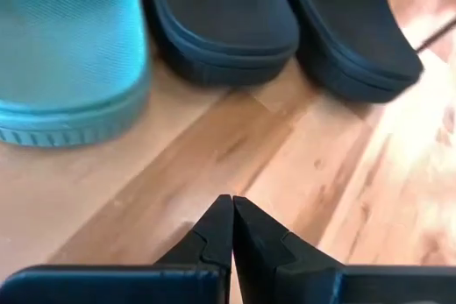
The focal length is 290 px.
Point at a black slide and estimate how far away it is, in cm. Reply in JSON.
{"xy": [227, 39], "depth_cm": 13.0}
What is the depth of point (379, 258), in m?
0.143
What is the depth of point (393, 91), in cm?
16.9
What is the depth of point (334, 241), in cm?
13.9
